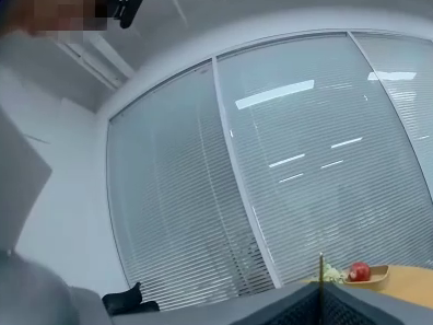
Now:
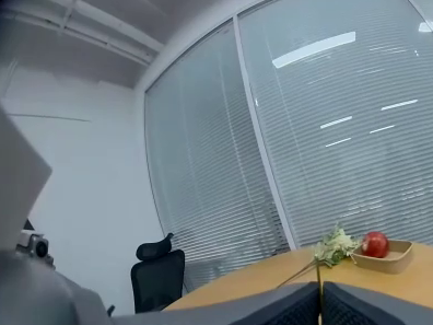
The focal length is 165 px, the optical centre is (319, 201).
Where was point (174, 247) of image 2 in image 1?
[140, 298]
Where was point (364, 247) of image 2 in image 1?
[352, 276]
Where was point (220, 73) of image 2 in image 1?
[196, 115]
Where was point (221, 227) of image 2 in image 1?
[198, 273]
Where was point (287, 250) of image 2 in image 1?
[271, 290]
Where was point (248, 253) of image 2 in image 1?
[231, 298]
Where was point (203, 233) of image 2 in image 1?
[177, 281]
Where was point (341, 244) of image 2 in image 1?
[332, 276]
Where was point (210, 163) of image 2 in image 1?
[185, 207]
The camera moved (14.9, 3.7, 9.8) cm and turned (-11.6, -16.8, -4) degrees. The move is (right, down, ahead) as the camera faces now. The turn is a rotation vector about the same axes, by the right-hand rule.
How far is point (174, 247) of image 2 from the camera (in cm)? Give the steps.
Same point in image 1: (140, 298)
Lens distortion: too large to triangulate
Depth by eye ≈ 104.7 cm
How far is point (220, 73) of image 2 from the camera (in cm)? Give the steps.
Same point in image 1: (196, 115)
Lens distortion: too large to triangulate
Depth by eye ≈ 80.4 cm
